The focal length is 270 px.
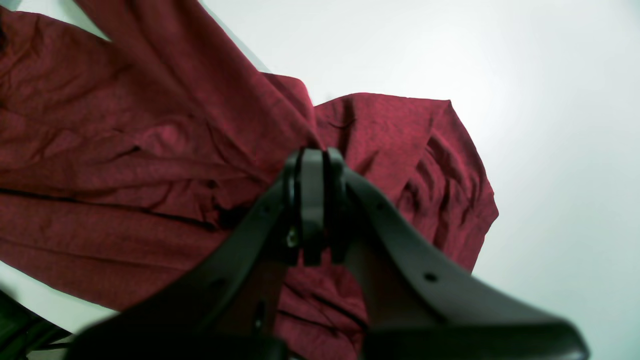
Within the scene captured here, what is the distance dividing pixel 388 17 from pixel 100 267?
29.9 centimetres

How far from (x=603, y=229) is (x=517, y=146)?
0.14 m

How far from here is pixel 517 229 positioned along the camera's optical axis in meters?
0.27

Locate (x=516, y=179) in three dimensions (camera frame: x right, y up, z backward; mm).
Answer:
(189, 1, -265)

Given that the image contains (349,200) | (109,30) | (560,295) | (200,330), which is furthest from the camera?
(560,295)

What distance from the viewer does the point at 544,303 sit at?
282 millimetres

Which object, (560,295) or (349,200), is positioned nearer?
(349,200)

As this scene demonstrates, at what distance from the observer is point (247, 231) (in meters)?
0.07

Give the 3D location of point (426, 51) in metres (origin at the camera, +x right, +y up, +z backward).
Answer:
(0.092, 0.113, -0.240)

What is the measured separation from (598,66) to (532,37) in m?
0.09

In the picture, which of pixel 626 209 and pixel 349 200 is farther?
pixel 626 209

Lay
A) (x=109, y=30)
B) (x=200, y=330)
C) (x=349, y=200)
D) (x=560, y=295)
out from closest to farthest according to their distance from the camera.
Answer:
1. (x=200, y=330)
2. (x=349, y=200)
3. (x=109, y=30)
4. (x=560, y=295)

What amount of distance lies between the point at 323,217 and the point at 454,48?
0.753ft

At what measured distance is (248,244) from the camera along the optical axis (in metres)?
0.07

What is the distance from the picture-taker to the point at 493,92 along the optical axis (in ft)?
0.83

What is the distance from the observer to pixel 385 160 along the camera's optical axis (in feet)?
0.68

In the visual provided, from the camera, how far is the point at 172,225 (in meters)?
0.20

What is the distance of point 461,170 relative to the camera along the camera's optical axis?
0.782 feet

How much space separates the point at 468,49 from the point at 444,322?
0.881 ft

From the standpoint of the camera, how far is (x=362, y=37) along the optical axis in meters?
0.23

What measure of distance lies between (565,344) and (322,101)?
0.21m

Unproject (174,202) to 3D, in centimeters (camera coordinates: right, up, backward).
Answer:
(-10.5, -1.6, -19.4)

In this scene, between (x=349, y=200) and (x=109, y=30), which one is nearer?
(x=349, y=200)
